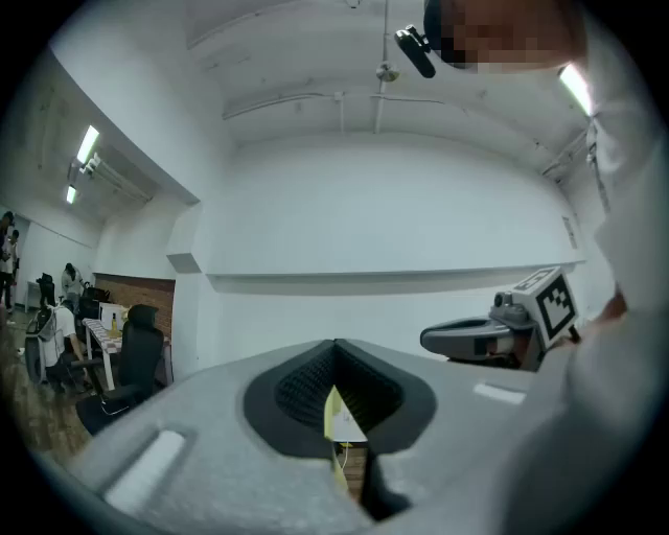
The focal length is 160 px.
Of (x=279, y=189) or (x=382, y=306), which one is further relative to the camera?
(x=279, y=189)

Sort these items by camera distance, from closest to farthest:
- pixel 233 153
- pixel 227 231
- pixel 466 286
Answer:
pixel 466 286, pixel 227 231, pixel 233 153

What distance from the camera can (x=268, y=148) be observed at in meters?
1.52

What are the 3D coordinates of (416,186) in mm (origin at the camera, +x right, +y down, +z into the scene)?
(728, -702, 1229)

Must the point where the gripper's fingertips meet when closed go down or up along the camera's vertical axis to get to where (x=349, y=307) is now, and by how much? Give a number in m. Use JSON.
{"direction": "down", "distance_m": 0.273}

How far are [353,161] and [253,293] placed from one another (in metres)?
1.53

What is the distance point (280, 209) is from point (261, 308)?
0.86m

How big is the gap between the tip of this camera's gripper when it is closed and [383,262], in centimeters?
102.9

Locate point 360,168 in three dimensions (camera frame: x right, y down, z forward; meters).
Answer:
(0.235, -0.893, 1.318)

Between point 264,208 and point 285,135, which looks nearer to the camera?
point 264,208

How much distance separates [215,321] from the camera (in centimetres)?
123.8

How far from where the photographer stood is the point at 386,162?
132.0 centimetres

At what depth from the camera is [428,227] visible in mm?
1123

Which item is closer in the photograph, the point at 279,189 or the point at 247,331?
the point at 247,331

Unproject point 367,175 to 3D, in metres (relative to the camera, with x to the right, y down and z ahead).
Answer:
(0.294, -0.812, 1.292)

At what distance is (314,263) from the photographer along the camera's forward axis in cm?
111.9

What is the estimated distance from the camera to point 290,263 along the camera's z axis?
1134mm

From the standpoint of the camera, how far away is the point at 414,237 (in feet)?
3.64

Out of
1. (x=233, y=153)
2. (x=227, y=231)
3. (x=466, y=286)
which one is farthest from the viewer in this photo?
(x=233, y=153)

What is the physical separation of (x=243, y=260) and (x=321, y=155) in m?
1.26

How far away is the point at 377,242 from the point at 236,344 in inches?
57.39

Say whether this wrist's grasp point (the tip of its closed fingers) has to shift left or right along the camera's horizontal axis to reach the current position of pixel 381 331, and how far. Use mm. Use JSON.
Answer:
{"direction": "right", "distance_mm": 341}

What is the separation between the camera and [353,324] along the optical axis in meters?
1.14

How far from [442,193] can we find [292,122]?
5.740ft

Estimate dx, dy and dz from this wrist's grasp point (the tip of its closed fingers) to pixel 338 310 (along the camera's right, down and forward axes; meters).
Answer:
(0.019, 0.298, 1.071)

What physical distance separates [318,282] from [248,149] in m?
1.86

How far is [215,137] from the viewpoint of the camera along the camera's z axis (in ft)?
3.88
